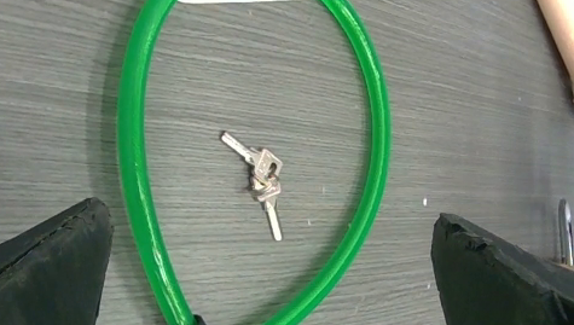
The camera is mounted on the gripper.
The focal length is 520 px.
Depth to the surface at 514,58, please. Use millimeters. Spell it out.

Four hundred eighty-one millimetres.

Could you check which is nearer to the camera, the surface at 422,74 or the surface at 175,41?

The surface at 175,41.

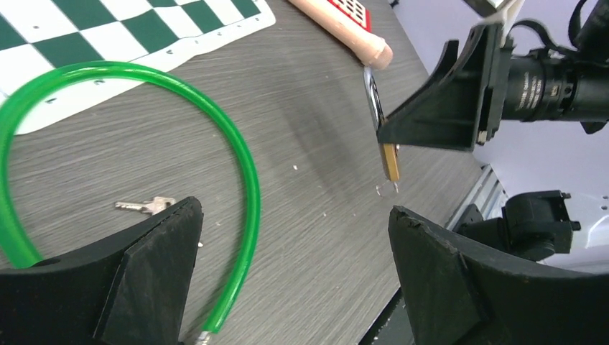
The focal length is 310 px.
Depth to the surface at 100,207, please. Use millimeters. Spell it out.

Two hundred seventeen millimetres.

Could you check which is nearer to the camera, the surface at 317,241 or the surface at 477,175?

The surface at 317,241.

